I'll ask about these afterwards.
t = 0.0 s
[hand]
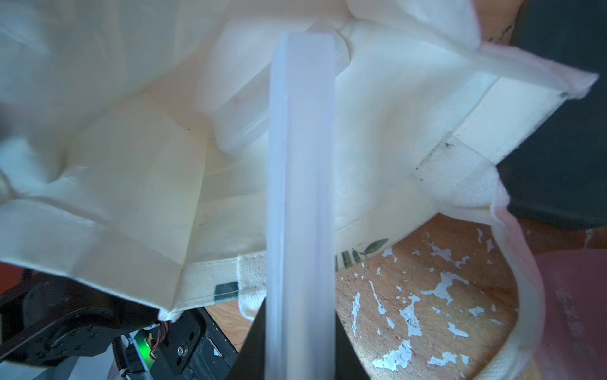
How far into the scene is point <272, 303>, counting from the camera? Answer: 7.2 cm.
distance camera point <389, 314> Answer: 20.0 cm.
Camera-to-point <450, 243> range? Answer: 19.3 cm.
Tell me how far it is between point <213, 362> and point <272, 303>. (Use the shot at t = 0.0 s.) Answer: 27.6 cm.
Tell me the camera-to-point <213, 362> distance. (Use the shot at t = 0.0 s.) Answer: 26.7 cm.
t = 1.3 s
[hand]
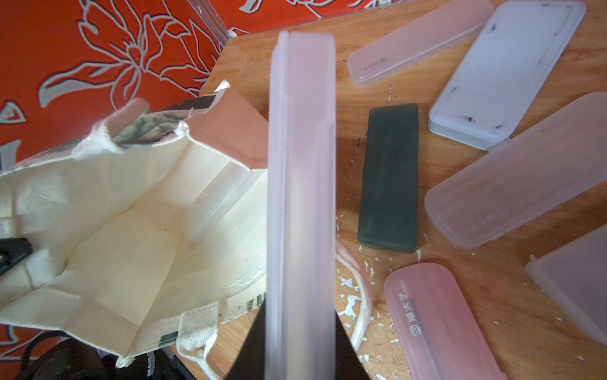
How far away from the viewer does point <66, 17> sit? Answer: 43.4 cm.
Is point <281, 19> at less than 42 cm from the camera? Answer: Nope.
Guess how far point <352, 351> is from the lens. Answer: 6.5 cm.
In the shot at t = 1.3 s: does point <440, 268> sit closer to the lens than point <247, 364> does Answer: Nope.
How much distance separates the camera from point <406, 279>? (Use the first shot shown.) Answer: 20.1 cm.
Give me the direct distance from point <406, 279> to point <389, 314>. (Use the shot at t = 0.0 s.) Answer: 3.5 cm.
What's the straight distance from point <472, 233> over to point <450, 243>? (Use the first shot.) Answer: 1.9 cm.
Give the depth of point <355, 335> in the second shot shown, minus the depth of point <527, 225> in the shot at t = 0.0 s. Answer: 8.1 cm.
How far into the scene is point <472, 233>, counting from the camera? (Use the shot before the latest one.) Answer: 18.8 cm.
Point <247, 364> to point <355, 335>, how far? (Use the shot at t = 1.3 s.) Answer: 24.3 cm.
